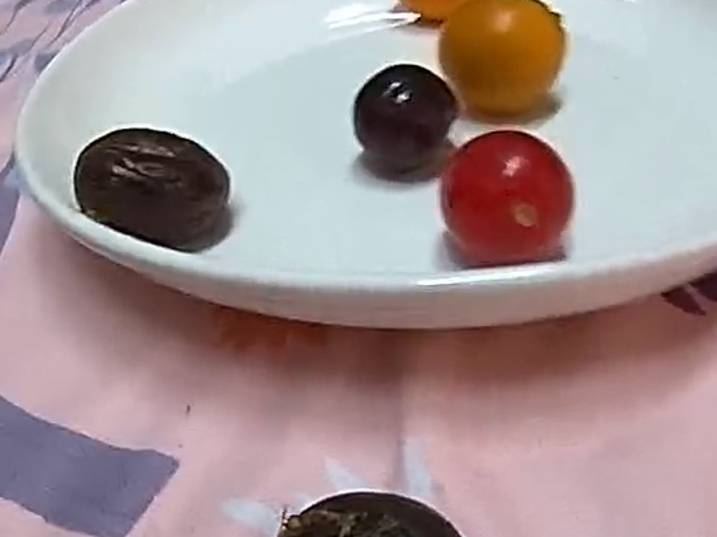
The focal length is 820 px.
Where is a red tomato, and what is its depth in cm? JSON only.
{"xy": [506, 187], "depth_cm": 17.0}
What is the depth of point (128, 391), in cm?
18.9
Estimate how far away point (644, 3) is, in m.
0.27
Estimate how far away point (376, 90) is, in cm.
20.7
